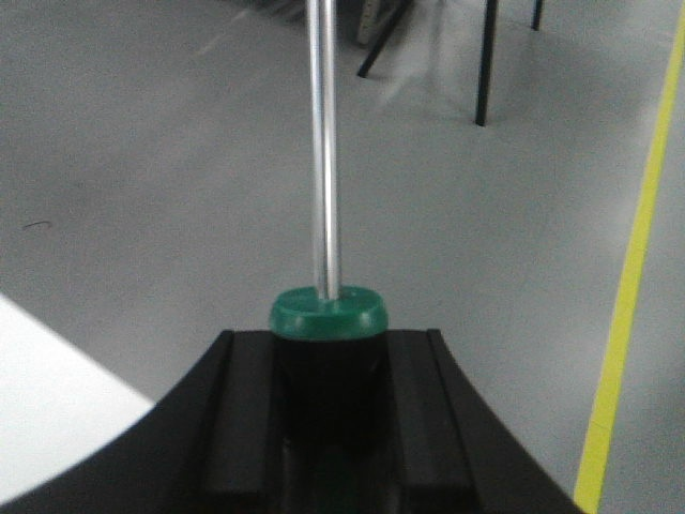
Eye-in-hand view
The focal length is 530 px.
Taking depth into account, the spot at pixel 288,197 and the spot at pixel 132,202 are 0.47 m apart.
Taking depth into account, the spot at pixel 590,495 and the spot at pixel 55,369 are 1.23 m apart.
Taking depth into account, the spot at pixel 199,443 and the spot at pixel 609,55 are 3.02 m apart.
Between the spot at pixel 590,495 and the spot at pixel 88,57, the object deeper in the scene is the spot at pixel 88,57.
